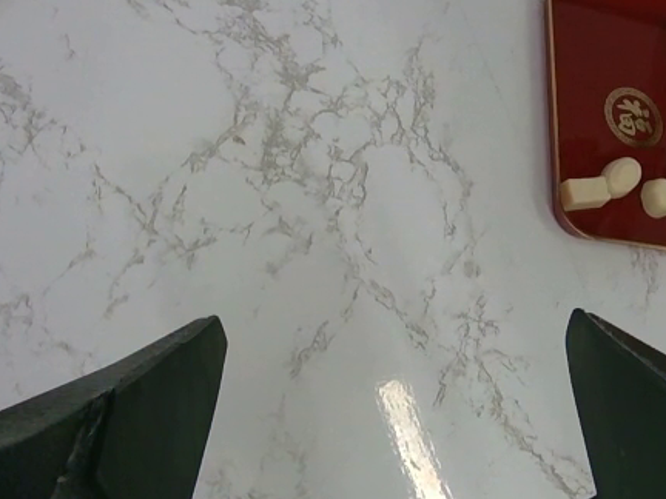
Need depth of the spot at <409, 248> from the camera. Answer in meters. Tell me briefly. In camera coordinates, the spot at <409, 248> has a depth of 0.402 m.
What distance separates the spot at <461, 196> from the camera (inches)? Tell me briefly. In this image, the depth of the spot at <461, 196> is roughly 16.6 in.
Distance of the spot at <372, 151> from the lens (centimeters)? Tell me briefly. The distance from the camera to the spot at <372, 151> is 41.8 cm.
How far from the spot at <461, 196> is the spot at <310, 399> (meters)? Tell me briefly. The 3D distance between the spot at <310, 399> and the spot at <461, 196> comes to 0.174 m.
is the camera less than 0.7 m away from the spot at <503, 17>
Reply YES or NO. YES
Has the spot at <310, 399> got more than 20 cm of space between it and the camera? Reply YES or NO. YES
